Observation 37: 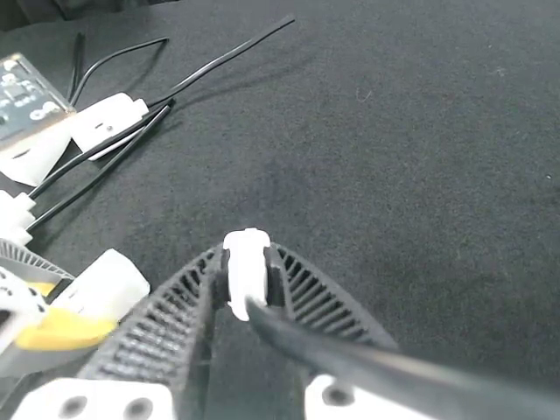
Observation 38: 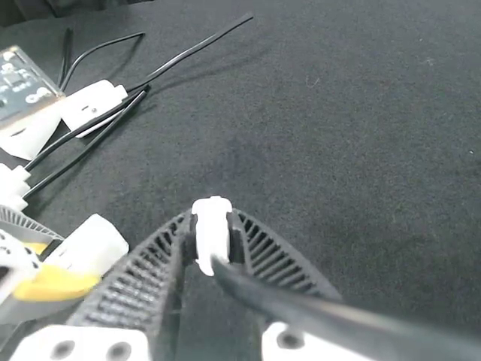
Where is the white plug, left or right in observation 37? left
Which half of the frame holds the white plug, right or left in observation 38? left
